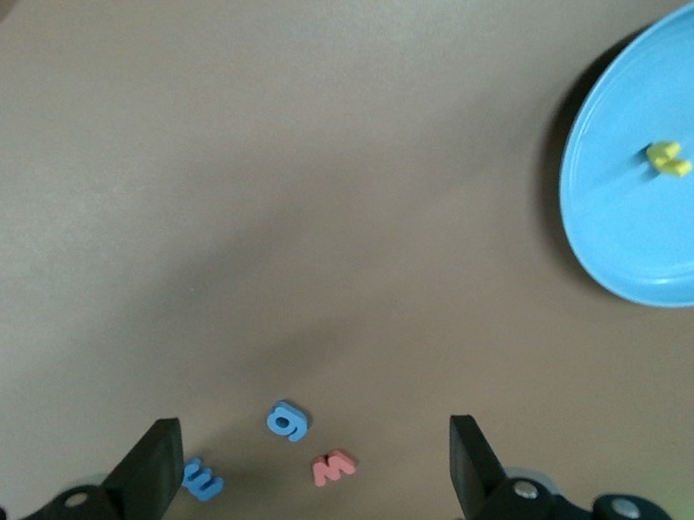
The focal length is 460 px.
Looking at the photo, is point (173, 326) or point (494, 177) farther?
point (173, 326)

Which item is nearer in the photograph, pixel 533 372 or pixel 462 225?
pixel 462 225

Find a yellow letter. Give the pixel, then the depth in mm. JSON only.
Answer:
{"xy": [669, 159], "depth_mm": 284}

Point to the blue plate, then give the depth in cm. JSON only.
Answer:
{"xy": [637, 234], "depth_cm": 31.9}

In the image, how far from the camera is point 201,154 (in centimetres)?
29.1

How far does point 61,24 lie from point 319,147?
0.166 metres

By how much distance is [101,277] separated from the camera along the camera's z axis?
0.316 meters

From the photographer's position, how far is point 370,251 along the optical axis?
319mm

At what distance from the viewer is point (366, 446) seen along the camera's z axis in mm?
378

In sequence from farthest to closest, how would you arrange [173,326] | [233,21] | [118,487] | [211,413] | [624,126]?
[211,413]
[173,326]
[624,126]
[233,21]
[118,487]

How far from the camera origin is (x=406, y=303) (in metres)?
0.334

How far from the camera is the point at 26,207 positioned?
0.297 metres

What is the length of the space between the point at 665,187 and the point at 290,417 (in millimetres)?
318

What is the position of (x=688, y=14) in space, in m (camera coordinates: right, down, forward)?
(0.199, -0.143, 0.262)

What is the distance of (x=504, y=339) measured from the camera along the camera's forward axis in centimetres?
34.9

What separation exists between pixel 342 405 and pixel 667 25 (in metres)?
0.332

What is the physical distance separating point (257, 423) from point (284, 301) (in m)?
0.111

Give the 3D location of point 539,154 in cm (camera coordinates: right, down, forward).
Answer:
(12.8, -7.0, 30.1)

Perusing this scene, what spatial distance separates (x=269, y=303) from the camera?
0.329 meters
